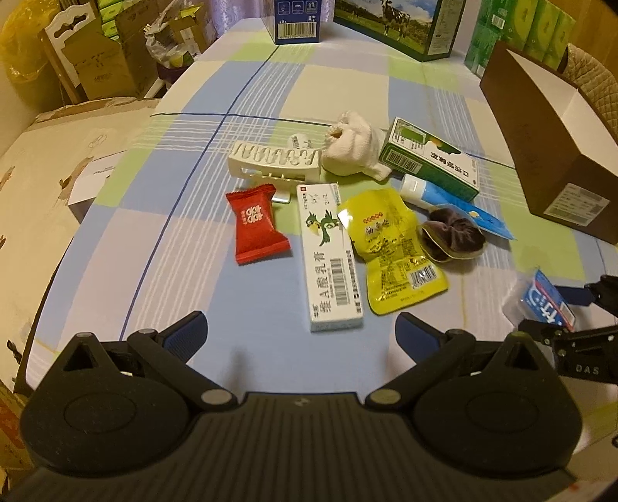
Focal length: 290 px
Taking 9 in as the threshold, is pixel (523, 158) beyond it from the camera?
A. No
B. Yes
B. Yes

is pixel (374, 198) further away than 20 in from cam
A. No
B. Yes
A. No

Which of pixel (129, 196) and pixel (443, 373) is the camera farther from?
A. pixel (129, 196)
B. pixel (443, 373)
A. pixel (129, 196)

How much distance separates the camera from pixel (511, 114)?
A. 7 in
B. 2 in
C. 4 in
D. 13 in
D. 13 in

